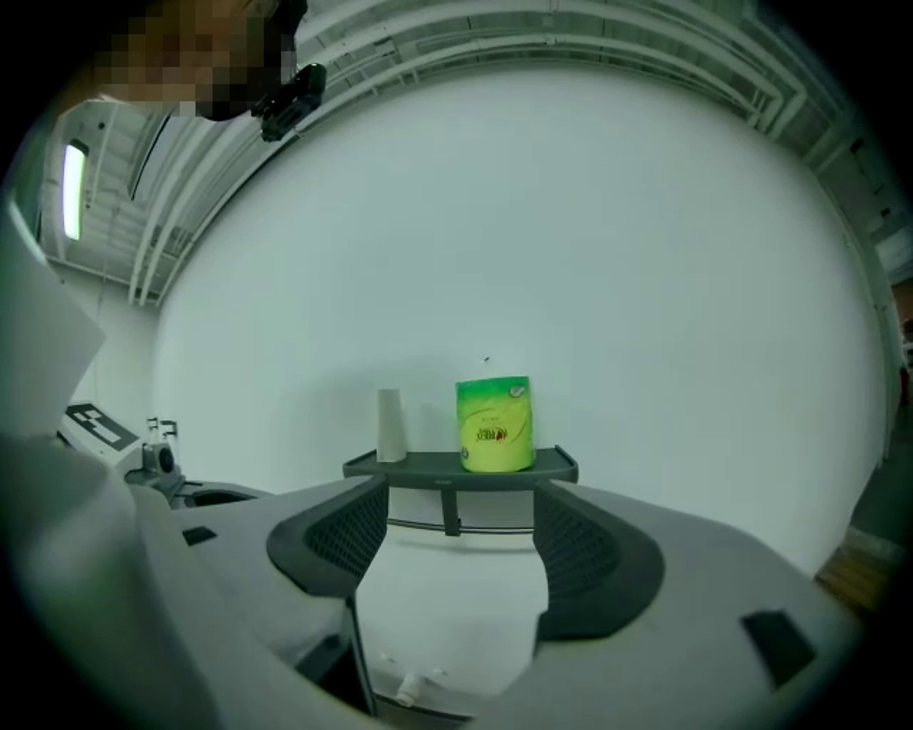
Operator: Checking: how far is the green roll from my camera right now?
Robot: Approx. 220 mm.
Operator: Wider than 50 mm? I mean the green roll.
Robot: Yes.
